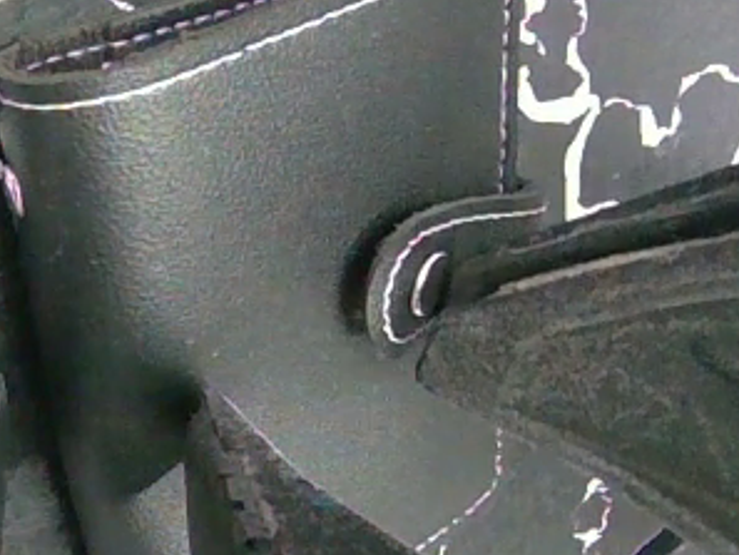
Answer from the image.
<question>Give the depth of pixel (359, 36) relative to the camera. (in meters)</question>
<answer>0.141 m or so.</answer>
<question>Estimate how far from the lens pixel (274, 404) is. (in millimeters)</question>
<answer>Somewhere near 158 mm.</answer>
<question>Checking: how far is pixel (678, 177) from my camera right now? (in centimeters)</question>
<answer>Pixel (678, 177) sits about 23.2 cm away.</answer>
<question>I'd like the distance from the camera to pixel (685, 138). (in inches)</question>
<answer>9.0 in, roughly.</answer>
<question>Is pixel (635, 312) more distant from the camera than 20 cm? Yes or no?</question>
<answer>No.</answer>
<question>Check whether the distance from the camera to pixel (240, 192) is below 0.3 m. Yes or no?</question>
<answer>Yes.</answer>
